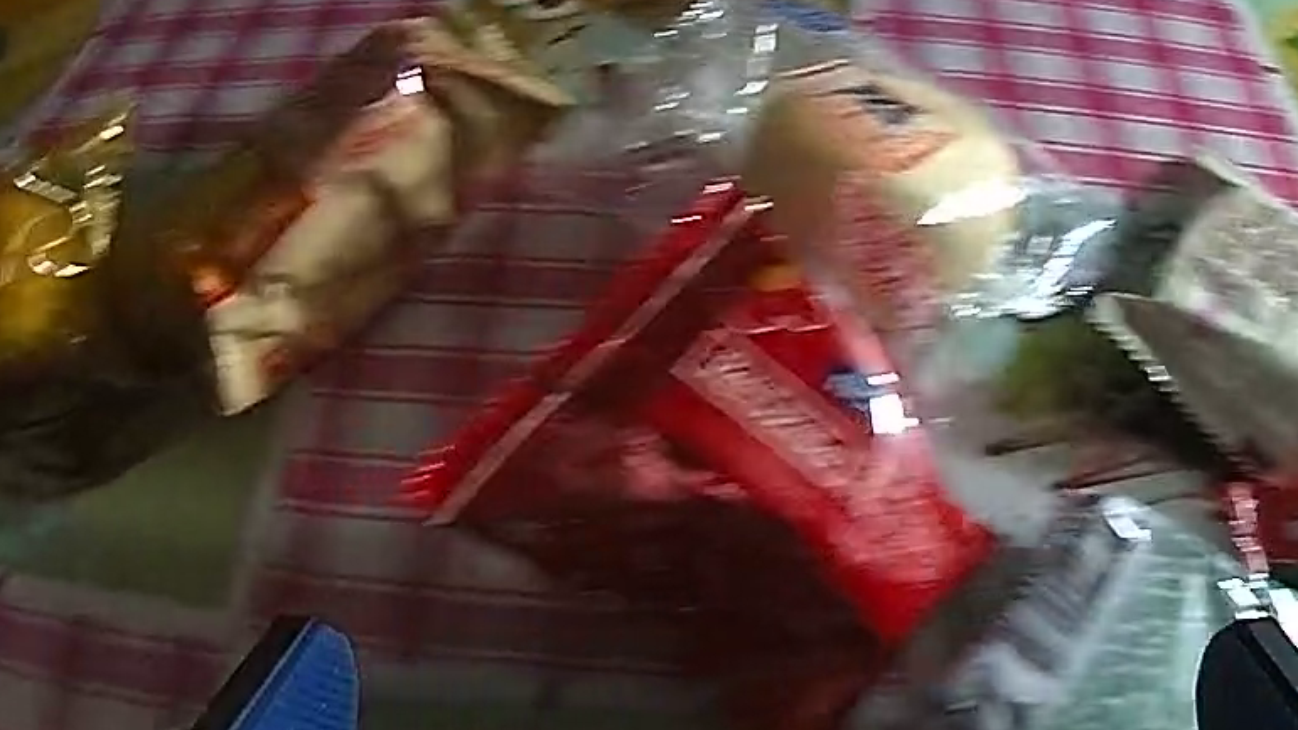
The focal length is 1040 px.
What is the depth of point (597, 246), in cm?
22.9
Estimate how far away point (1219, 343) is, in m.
0.198
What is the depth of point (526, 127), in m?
0.203
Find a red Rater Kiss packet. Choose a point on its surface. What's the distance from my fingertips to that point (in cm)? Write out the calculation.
Where the fingertips would meet: pixel (768, 603), depth ≈ 13.1 cm
Red Rater Kiss packet: pixel (722, 457), depth ≈ 14.3 cm
Ahead = object depth − fingertip depth = 14.3 − 13.1 = 1.2 cm
Right of the fingertips ≈ -0.6 cm
Down from the fingertips ≈ -1.8 cm
Straight-line distance = √(ahead² + right² + down²) = √(1.2² + (-0.6)² + (-1.8)²) = 2.2 cm
